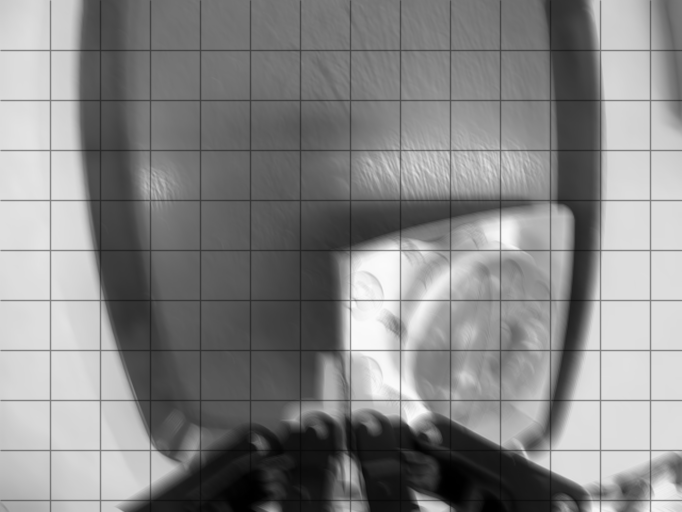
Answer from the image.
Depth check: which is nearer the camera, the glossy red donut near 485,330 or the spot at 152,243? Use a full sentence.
The glossy red donut near 485,330 and the spot at 152,243 differ in depth, and the closer of them is the glossy red donut near 485,330.
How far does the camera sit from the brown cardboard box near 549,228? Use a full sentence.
Measured from the camera, the brown cardboard box near 549,228 is 182 mm away.
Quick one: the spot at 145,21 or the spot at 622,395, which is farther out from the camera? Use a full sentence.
Measured from the camera, the farther of the spot at 622,395 and the spot at 145,21 is the spot at 622,395.
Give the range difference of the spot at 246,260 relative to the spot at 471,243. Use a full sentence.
Subtracting the depth of the spot at 471,243 from that of the spot at 246,260 gives 47 mm.
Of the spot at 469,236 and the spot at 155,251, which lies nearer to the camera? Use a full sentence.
Between the spot at 469,236 and the spot at 155,251, the one that comes first in depth is the spot at 469,236.
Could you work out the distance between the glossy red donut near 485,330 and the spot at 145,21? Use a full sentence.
The spot at 145,21 lies at a distance from the glossy red donut near 485,330 of about 250 mm.
